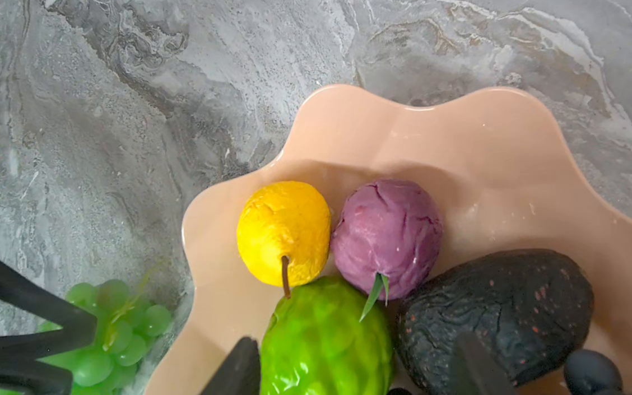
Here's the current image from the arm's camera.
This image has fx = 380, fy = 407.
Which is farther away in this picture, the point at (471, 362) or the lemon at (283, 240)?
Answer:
Of the pair the point at (471, 362) and the lemon at (283, 240), the one farther out is the lemon at (283, 240).
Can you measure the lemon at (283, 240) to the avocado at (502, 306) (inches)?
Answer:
As the crow flies, the lemon at (283, 240) to the avocado at (502, 306) is 4 in.
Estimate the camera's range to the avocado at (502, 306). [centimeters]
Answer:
Seen from the camera, the avocado at (502, 306) lies at a depth of 15 cm.
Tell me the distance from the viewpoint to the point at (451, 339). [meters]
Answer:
From where the picture was taken, the point at (451, 339) is about 0.16 m away.
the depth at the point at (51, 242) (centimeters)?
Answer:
Relative to the camera, the point at (51, 242) sits at a depth of 36 cm.
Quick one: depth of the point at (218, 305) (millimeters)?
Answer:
The camera sees the point at (218, 305) at a depth of 233 mm.
